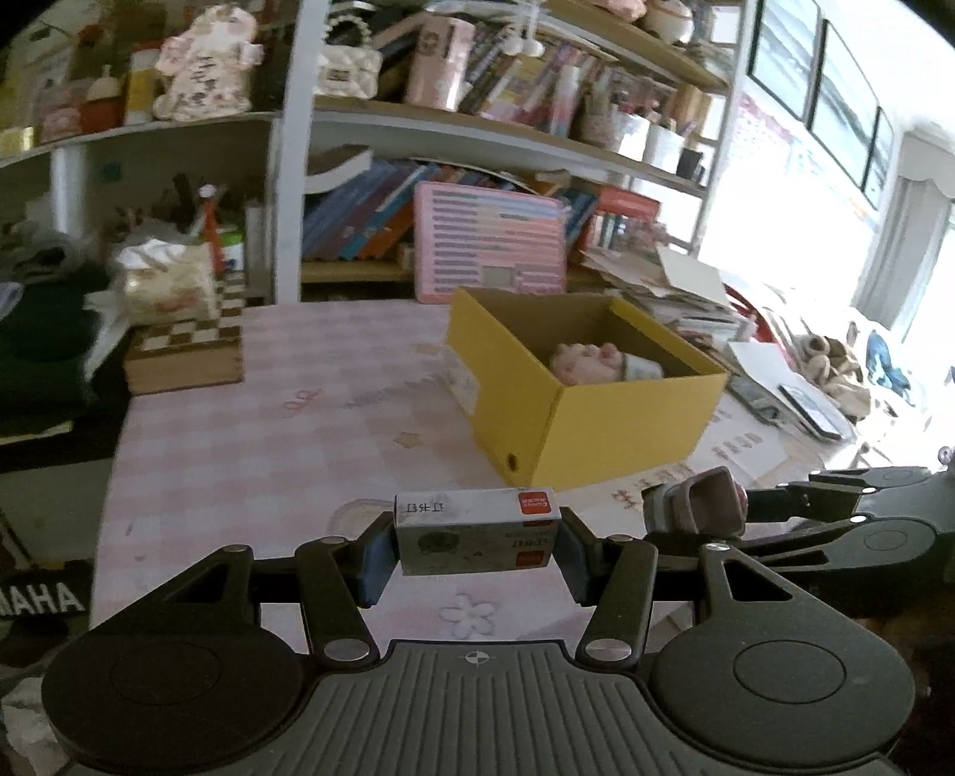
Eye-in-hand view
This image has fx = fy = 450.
closest between the small white staple box @ (478, 530) and the open yellow cardboard box @ (619, 418): the small white staple box
length of the small white staple box @ (478, 530): 4.5 cm
the tissue pack @ (162, 286) camera range: 40.6 cm
lens-to-chessboard box @ (184, 358) distance: 40.8 cm
